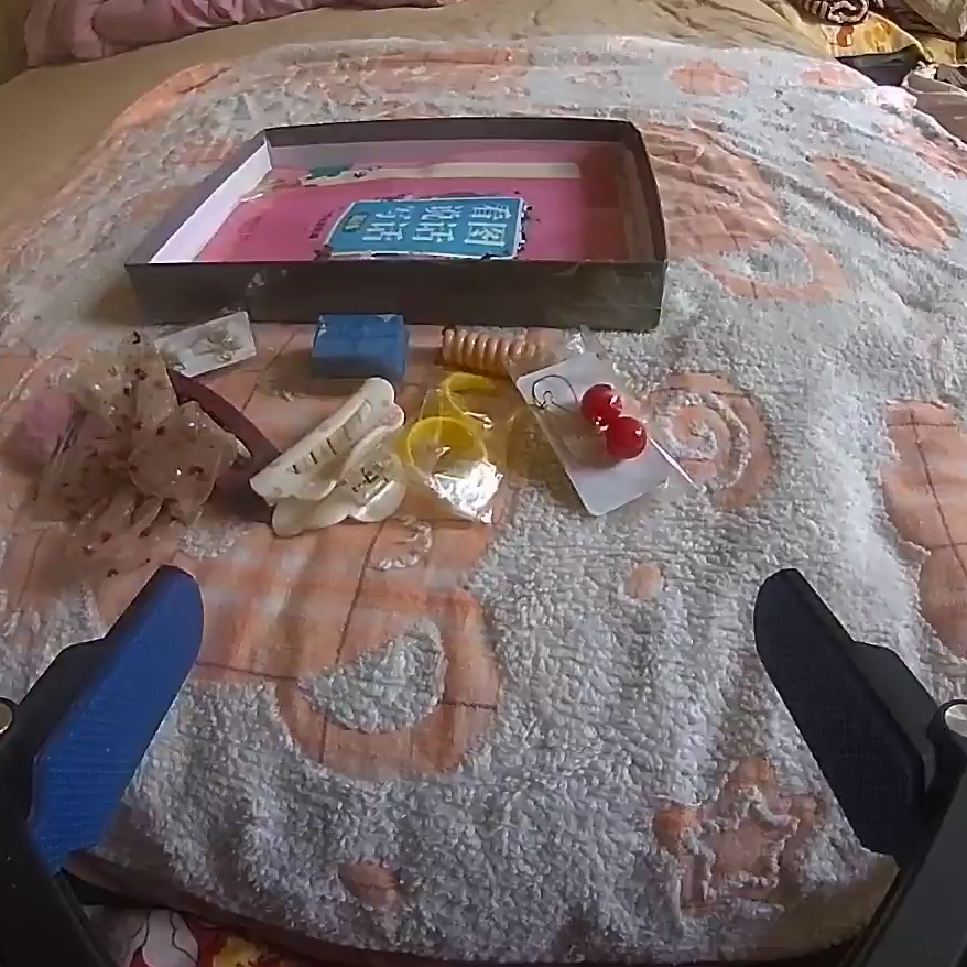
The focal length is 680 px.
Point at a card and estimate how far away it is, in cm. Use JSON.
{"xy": [452, 228], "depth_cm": 42.1}
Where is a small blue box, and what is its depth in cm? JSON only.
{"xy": [354, 347], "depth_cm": 30.1}
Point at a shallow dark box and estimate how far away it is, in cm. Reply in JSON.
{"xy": [176, 293], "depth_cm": 35.4}
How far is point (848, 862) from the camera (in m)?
0.159
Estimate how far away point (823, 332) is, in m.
0.320
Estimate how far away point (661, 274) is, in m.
0.319
